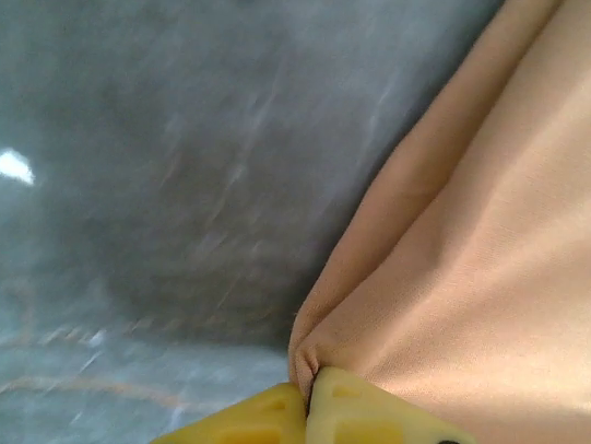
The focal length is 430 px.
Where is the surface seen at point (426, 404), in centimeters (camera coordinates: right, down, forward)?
(3.5, 4.8, 11.1)

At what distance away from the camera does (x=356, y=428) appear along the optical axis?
70 millimetres

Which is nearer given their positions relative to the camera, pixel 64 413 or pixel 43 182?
pixel 43 182

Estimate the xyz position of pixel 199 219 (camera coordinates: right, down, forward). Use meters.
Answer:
(-0.018, 0.000, 0.082)

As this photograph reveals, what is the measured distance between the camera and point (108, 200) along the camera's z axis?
0.251 feet

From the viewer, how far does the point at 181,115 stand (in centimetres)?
7.2

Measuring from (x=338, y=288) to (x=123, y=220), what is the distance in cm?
4.4

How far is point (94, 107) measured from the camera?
0.225 feet

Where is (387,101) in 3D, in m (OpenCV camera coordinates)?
(0.017, -0.022, 0.080)

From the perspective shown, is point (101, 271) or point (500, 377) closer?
point (101, 271)

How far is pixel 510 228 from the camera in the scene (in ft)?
0.297

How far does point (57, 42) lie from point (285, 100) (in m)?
0.035

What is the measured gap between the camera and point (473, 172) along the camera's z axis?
0.274 feet

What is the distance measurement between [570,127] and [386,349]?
0.193 feet

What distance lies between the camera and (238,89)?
7.2 centimetres

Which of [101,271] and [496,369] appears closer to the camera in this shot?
[101,271]

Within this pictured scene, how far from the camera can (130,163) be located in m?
0.074

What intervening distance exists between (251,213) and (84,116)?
0.033 m

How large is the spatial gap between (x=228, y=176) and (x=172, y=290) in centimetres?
2.8

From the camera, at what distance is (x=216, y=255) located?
0.286ft
